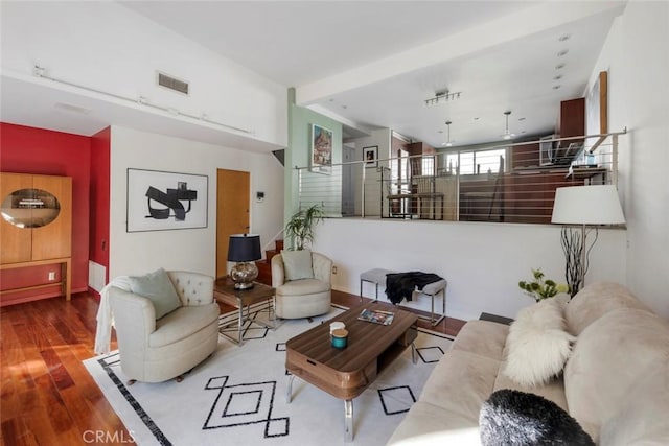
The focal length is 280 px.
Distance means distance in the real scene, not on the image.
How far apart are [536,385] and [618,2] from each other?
350 cm

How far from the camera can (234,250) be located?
120 inches

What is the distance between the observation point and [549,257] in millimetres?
3105

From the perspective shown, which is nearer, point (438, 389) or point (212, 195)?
point (438, 389)

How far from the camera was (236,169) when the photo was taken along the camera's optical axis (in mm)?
5488

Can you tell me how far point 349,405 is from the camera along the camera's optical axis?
1767 mm

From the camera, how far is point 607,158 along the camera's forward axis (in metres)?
3.30

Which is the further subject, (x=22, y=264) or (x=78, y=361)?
(x=22, y=264)

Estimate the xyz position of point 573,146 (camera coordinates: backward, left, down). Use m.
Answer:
(-3.81, -3.20, -1.02)

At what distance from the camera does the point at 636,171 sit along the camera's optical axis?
2.31m

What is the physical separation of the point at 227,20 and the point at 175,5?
0.54 meters

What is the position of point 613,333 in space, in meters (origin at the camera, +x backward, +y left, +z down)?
(-1.16, -1.14, 0.45)

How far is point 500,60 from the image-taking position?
383cm

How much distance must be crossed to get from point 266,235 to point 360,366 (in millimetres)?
4608

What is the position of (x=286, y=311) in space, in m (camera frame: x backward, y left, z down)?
(-3.43, 0.57, 1.07)

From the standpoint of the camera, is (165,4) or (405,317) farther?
(165,4)

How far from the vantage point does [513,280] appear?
10.9 feet

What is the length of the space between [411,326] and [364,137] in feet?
19.4

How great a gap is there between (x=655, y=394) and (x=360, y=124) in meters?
6.73

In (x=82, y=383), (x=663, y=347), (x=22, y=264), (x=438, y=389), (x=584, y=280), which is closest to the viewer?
(x=663, y=347)

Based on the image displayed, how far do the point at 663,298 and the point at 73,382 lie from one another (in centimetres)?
425

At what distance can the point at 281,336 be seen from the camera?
3.13 metres

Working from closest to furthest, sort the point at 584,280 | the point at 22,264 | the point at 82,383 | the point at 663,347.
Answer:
the point at 663,347
the point at 82,383
the point at 584,280
the point at 22,264
